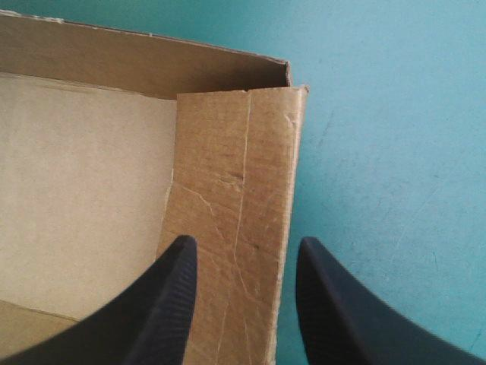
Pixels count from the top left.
Question: Tell me if the tool tip is pointed at the box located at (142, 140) with no more than 3 cm of miss. Yes or no?
Answer: No

Question: Measured only along the gripper's pointing direction, how far away from the fingertips is the box? [centimetres]
Answer: Approx. 16.3 cm

